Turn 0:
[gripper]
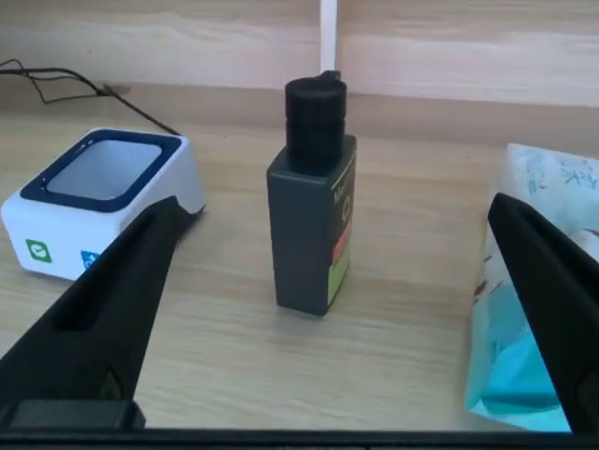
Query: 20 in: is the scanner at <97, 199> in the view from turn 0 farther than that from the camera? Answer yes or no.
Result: No.
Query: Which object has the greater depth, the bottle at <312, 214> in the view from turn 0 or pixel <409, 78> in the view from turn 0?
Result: Pixel <409, 78> in the view from turn 0.
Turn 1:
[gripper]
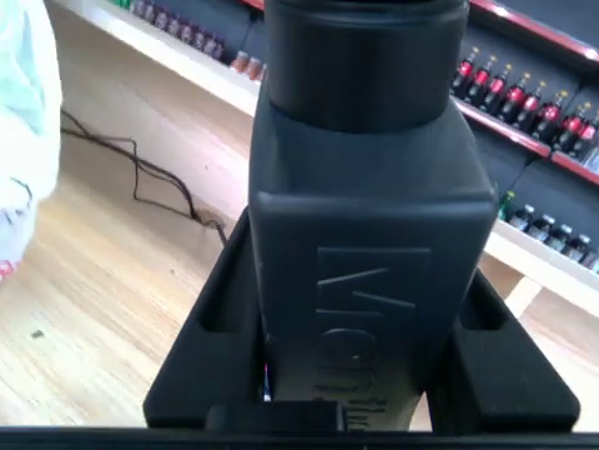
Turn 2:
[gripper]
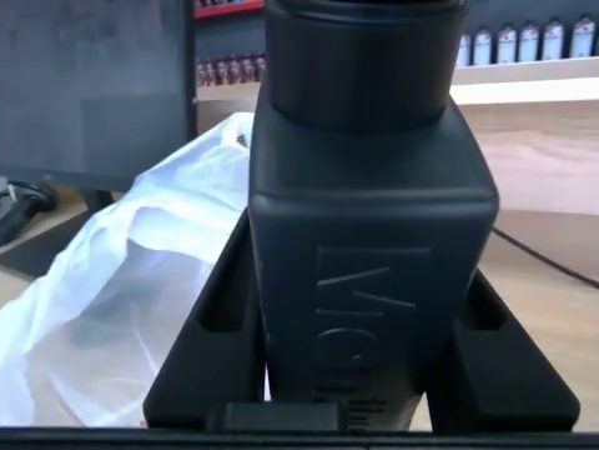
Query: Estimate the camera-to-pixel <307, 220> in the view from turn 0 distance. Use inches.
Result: 8.5 in.
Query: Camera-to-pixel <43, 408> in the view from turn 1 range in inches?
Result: 9.1 in.
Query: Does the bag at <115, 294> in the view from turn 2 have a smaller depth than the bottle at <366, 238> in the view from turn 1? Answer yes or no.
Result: No.
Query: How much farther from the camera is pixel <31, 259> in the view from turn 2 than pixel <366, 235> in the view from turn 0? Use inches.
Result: 9.2 in.
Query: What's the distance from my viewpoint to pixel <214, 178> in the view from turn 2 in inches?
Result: 12.1 in.
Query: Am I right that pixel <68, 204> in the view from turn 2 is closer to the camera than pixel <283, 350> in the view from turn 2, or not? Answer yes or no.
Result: No.
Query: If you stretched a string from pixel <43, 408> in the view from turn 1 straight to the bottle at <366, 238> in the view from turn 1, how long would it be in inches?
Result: 10.0 in.
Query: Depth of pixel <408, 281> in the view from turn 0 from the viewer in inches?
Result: 11.2 in.
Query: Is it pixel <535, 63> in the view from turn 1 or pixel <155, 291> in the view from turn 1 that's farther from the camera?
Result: Pixel <535, 63> in the view from turn 1.
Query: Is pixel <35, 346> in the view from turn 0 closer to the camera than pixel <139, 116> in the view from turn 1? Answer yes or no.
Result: Yes.
